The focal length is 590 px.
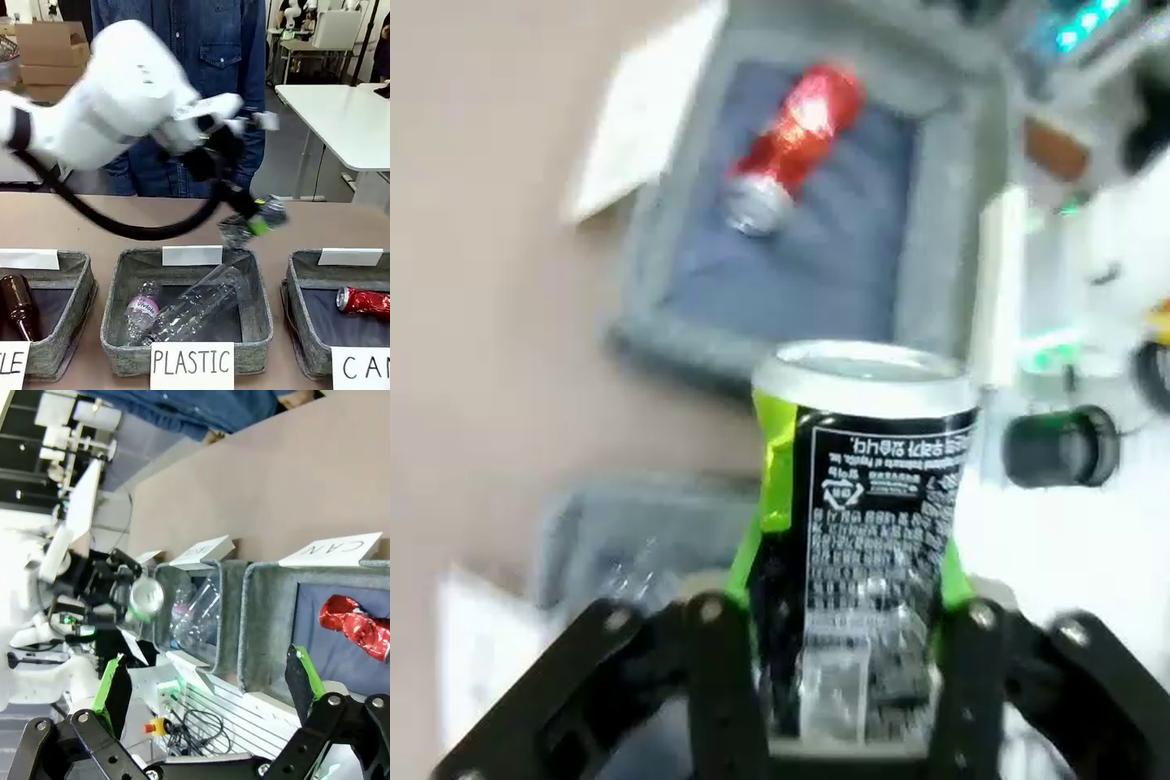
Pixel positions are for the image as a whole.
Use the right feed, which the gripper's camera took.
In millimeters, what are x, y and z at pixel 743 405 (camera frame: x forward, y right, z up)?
(378, -24, -10)

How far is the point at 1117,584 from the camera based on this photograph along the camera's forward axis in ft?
2.001

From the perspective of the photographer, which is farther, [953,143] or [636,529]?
[953,143]

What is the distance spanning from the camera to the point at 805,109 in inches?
14.45

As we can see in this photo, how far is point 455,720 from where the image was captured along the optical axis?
256 millimetres

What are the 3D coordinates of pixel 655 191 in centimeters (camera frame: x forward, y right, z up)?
(27.7, -6.2, 9.9)

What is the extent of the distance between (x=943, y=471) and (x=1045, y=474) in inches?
19.57

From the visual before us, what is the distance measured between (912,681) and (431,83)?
0.470 meters

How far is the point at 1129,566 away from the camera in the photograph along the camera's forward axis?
62.0 cm

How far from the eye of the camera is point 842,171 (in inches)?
16.46

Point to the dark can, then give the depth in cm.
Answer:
(863, 521), 11.1 cm

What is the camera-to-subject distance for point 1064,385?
0.565m

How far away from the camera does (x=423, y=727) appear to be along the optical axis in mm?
287

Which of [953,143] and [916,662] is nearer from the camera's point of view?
[916,662]

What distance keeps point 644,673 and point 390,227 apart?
363 mm

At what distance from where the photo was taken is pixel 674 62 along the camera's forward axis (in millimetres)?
308

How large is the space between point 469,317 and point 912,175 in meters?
0.338

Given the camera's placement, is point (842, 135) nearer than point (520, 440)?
No
